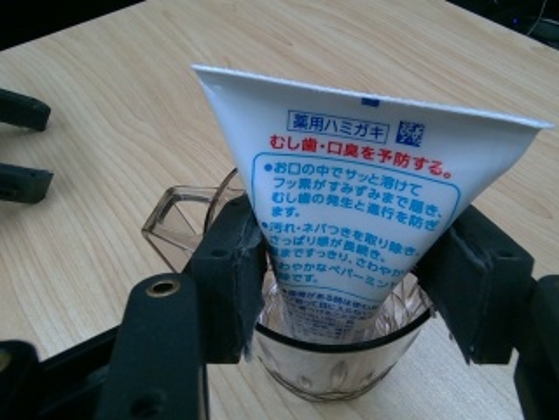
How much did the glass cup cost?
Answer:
The photo doesn't show what the cup cost, so I can't tell.
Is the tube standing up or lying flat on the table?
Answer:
The tube is standing up, with its wide, flat end at the top.
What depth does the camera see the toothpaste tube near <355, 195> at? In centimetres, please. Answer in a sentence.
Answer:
The toothpaste tube near <355, 195> sits 7.2 centimeters from the camera.
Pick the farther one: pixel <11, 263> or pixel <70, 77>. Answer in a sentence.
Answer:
Of pixel <11, 263> and pixel <70, 77>, the one with the larger depth is pixel <70, 77>.
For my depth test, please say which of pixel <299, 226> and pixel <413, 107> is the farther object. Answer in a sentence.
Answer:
Comparing pixel <413, 107> and pixel <299, 226>, the more distant object is pixel <299, 226>.
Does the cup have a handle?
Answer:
Yes, it does.
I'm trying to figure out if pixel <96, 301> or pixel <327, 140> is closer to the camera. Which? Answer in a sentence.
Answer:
Between pixel <96, 301> and pixel <327, 140>, the one closer to the camera is pixel <327, 140>.
